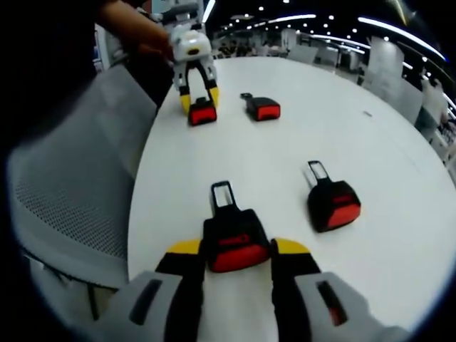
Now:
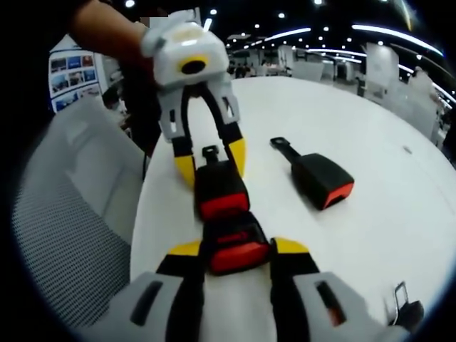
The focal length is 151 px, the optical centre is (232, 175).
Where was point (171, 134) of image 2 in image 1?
[179, 84]
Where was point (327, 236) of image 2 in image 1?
[258, 132]
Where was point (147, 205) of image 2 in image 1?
[159, 126]
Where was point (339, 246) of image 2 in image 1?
[265, 137]
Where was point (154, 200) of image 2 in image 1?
[163, 123]
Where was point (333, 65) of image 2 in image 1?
[338, 53]
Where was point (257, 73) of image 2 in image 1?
[258, 53]
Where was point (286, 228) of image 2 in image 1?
[234, 127]
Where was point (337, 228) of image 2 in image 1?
[266, 130]
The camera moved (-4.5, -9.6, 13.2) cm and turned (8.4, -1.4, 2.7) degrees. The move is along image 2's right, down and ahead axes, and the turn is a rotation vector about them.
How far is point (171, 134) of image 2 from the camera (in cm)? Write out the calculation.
Same point in image 1: (179, 84)
Lens distortion: too large to triangulate
Depth by eye: about 15.8 cm
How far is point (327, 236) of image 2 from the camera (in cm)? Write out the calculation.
Same point in image 1: (258, 132)
Lens distortion: too large to triangulate
Depth by eye: about 11.6 cm
